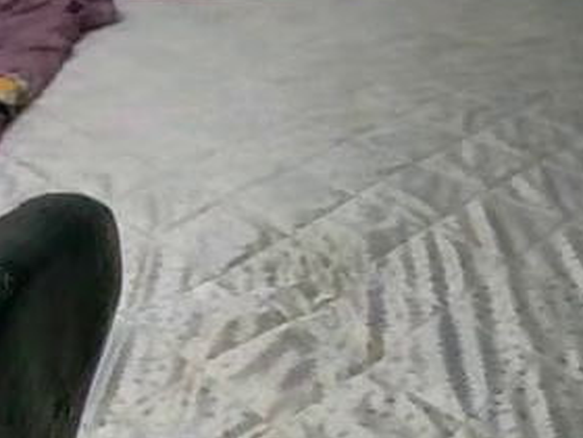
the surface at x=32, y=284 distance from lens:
8 cm
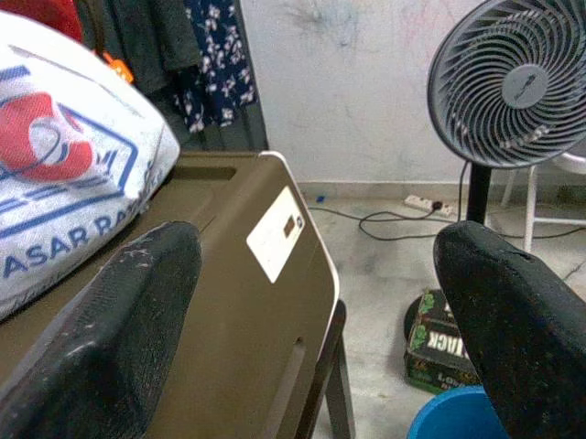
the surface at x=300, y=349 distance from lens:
36 cm
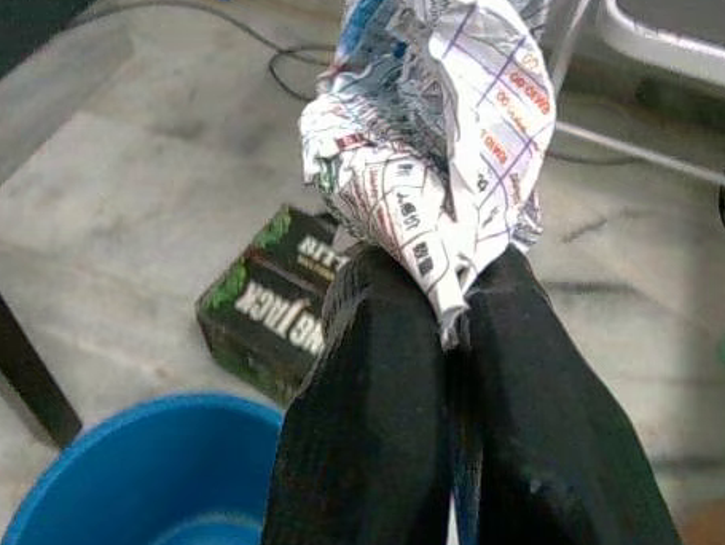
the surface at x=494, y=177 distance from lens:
8 cm
